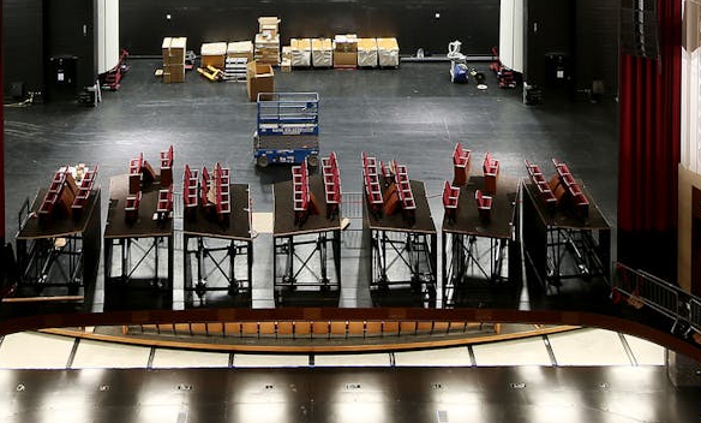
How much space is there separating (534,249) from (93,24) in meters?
14.6

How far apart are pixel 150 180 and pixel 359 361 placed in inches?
178

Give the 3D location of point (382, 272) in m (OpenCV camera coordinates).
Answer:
(0.47, 0.90, 19.04)

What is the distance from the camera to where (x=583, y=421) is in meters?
18.8

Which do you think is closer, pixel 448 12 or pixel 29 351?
pixel 29 351

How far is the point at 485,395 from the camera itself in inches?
771

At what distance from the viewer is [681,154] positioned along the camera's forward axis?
20562 mm

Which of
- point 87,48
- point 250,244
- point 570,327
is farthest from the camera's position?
point 87,48

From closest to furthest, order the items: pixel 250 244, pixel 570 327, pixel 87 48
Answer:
1. pixel 250 244
2. pixel 570 327
3. pixel 87 48

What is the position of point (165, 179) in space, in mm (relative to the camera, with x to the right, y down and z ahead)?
(-2980, -512, 20464)

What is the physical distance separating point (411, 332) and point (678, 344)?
5113 mm

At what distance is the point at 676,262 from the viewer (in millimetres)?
21049

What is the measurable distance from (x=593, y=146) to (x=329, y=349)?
7.79m

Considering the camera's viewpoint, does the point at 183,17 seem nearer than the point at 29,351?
No

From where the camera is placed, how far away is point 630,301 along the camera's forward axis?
61.5 ft

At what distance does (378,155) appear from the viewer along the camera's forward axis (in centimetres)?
2468

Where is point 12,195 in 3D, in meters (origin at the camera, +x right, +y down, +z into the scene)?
(-6.01, -0.29, 22.57)

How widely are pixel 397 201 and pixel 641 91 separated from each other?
4799 mm

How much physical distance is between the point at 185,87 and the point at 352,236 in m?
11.8

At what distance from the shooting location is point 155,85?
31784 mm

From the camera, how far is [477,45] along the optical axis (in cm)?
3506

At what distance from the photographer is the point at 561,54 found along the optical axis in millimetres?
30030

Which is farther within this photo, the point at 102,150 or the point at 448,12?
the point at 448,12
